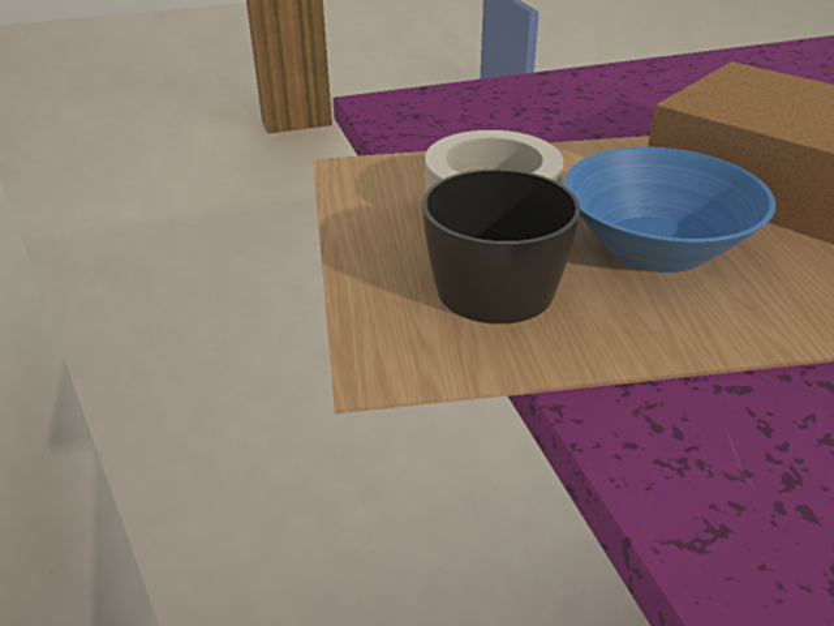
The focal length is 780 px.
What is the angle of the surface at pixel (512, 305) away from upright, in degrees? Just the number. 11
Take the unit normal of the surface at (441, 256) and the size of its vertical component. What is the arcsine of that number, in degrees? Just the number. 8
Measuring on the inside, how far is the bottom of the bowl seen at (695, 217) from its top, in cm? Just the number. 4.3
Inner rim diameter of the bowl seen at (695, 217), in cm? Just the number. 13.9
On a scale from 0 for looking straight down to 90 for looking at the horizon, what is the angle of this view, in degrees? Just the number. 54
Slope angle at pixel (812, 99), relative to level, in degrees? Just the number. 0
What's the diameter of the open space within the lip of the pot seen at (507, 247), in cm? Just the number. 9.6
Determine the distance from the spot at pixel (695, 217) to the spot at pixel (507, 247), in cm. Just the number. 21.5
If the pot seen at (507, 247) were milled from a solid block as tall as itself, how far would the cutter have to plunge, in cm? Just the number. 6.1
